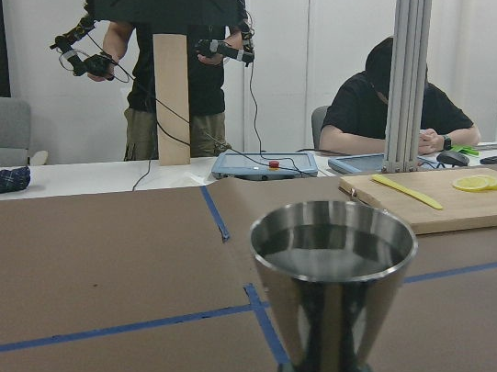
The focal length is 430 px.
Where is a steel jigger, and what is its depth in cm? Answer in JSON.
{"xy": [333, 260], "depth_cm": 22.1}
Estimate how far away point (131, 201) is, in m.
0.672
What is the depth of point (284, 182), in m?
0.798
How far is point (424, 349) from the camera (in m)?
0.339
